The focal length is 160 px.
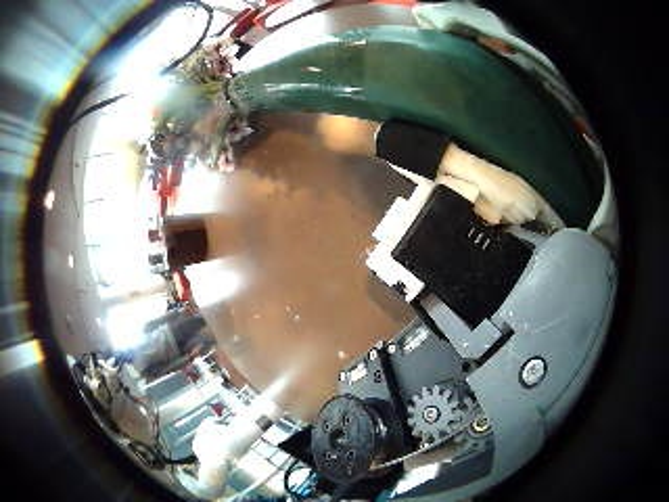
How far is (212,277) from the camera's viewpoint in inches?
11.76

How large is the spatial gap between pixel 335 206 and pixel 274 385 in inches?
15.22

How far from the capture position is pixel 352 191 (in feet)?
0.419

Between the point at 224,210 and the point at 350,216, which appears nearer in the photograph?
the point at 350,216

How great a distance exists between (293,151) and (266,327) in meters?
0.245

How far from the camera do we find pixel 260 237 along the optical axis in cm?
19.2

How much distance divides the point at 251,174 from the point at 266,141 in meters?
0.048

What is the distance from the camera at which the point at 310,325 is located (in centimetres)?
17.5

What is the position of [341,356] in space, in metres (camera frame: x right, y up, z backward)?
(0.014, -0.127, -0.161)

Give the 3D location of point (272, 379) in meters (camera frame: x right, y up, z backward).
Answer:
(-0.120, -0.281, -0.261)

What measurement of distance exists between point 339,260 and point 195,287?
20.02 inches

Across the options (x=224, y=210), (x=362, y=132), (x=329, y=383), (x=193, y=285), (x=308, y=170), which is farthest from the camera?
(x=193, y=285)

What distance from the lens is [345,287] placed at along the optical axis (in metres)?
0.145

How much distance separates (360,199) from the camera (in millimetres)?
126

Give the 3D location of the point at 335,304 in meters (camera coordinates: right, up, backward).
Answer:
(0.006, -0.057, -0.153)

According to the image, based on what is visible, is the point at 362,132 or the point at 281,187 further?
the point at 281,187

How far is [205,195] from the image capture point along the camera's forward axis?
10.47 inches

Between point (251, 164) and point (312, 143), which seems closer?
point (312, 143)

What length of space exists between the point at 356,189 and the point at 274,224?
0.101m

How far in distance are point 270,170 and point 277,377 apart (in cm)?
36.0

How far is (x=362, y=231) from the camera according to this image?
129 millimetres

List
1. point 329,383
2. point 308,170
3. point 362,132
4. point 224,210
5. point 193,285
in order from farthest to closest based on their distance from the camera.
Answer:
point 193,285 → point 224,210 → point 329,383 → point 308,170 → point 362,132

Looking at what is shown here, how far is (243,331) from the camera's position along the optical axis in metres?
0.268
